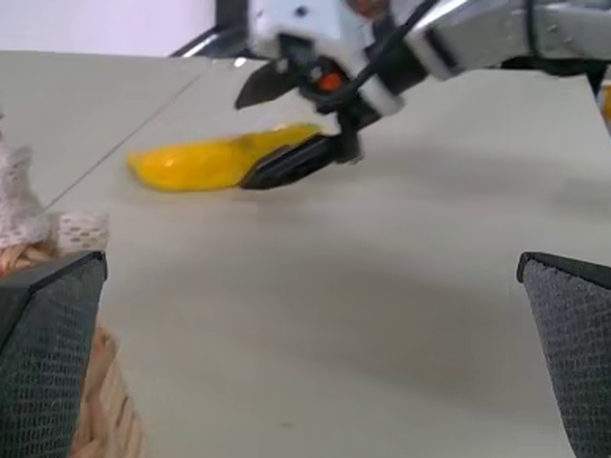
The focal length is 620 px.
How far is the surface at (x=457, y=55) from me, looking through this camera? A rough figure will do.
33cm
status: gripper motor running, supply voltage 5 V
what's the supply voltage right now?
the supply voltage is 5 V.
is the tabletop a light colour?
yes, the tabletop is a pale, light colour.
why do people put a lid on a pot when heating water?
a lid keeps the heat in so the water boils faster.
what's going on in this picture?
a robot arm with a dark gripper is reaching down to a yellow object on a pale table, with part of a woven basket at the left edge.
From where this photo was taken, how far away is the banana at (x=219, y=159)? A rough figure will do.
45cm
